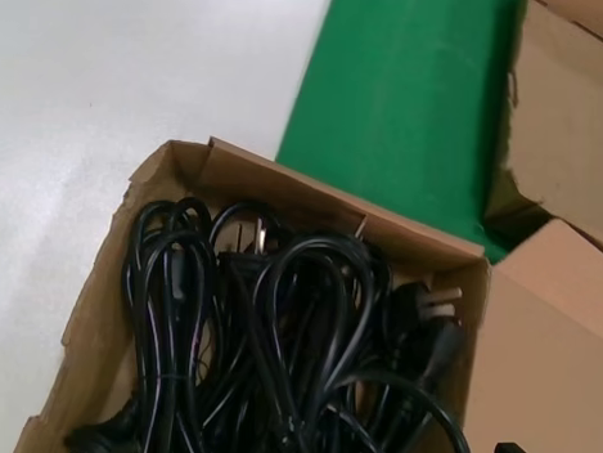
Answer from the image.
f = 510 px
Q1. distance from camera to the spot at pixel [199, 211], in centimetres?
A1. ~29 cm

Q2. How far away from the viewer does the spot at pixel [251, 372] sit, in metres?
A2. ~0.27 m

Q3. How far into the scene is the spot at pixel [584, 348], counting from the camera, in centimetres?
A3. ~35 cm

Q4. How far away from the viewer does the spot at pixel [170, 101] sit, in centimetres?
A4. ~33 cm

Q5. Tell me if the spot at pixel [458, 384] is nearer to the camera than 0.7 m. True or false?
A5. true

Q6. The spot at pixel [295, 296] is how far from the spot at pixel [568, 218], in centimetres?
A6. ~20 cm

